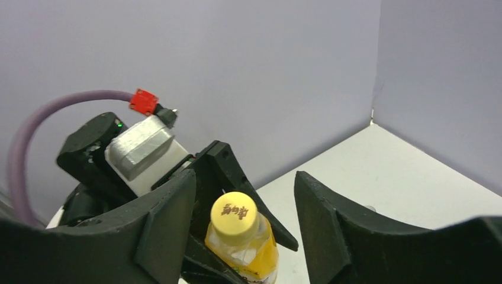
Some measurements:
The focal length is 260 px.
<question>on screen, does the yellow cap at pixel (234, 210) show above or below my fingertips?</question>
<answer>below</answer>
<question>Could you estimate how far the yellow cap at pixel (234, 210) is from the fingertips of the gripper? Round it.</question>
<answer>approx. 3 centimetres</answer>
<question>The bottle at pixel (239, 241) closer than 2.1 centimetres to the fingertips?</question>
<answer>no</answer>
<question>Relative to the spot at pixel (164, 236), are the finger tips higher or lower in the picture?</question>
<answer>higher</answer>
